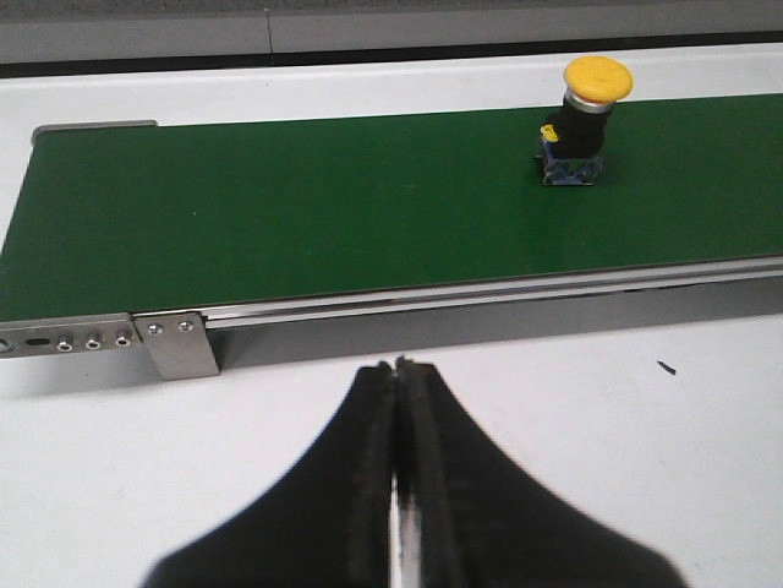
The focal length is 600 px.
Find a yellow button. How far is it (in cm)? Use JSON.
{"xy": [586, 120], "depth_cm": 36.0}
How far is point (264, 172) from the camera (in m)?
0.387
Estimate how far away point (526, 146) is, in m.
0.413
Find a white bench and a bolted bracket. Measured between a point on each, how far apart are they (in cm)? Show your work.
White bench: at (636, 429), depth: about 36.9 cm
Bolted bracket: at (178, 344), depth: about 33.8 cm
Difference in the image plane: about 27.5 cm
Depth difference = 36.9 - 33.8 = 3.1 cm
Distance = sqrt(difference in the image plane^2 + depth difference^2) = sqrt(27.5^2 + 3.1^2) = 27.7 cm
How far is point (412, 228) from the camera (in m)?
0.363
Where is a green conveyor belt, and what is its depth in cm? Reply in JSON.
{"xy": [307, 208], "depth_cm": 36.9}
